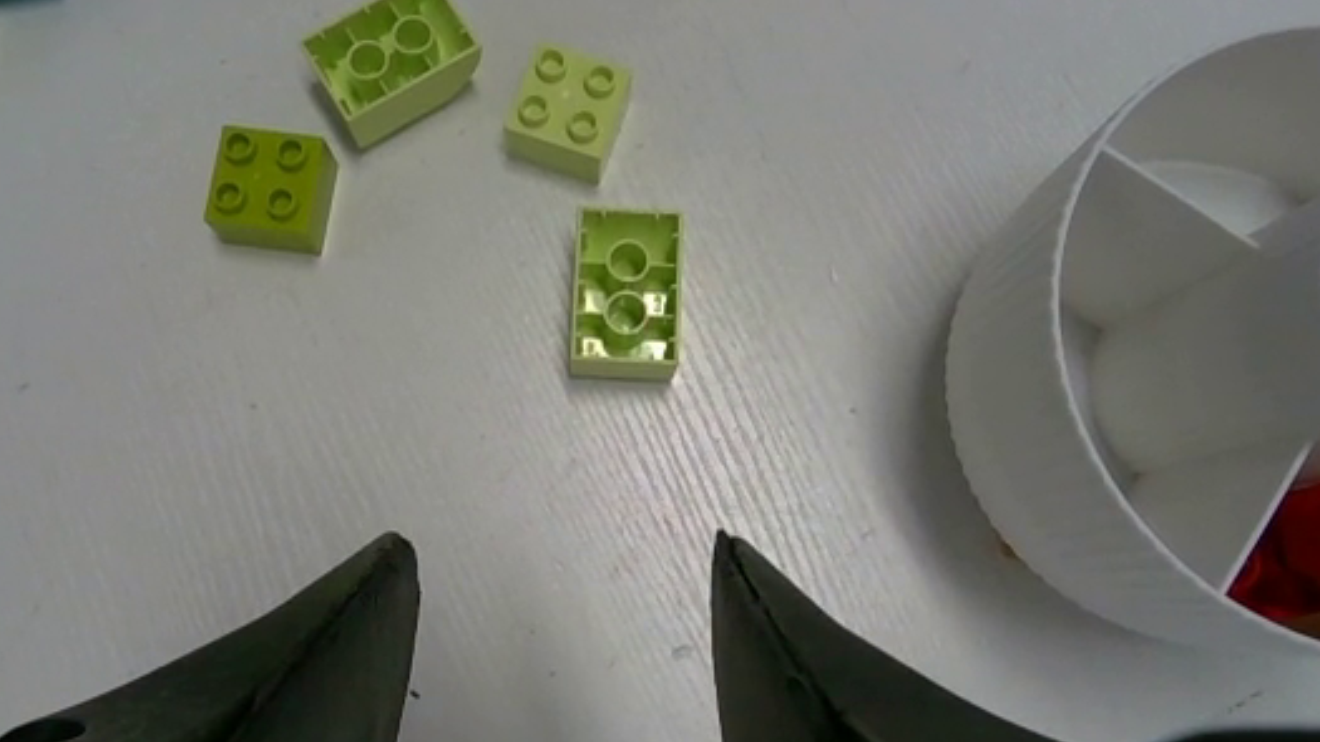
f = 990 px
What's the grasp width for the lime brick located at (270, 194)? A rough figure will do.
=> It measures about 3 centimetres.
